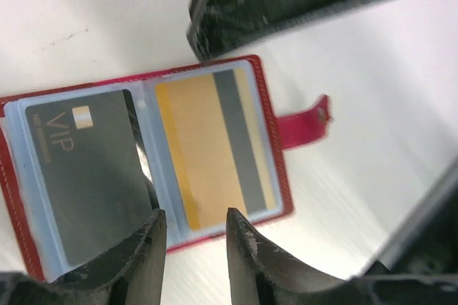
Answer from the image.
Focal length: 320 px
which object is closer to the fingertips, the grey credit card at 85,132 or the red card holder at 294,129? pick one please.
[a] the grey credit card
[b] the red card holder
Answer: [a] the grey credit card
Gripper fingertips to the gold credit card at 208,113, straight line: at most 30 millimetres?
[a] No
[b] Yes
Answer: [a] No
